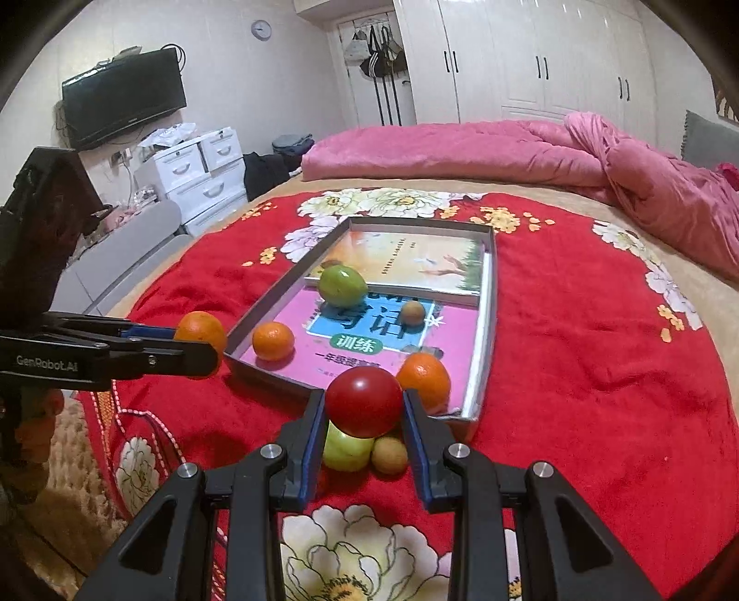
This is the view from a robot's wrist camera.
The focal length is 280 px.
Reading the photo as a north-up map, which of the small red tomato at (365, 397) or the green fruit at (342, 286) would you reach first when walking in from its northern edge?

The green fruit.

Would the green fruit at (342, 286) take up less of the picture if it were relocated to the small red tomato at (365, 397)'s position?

No.

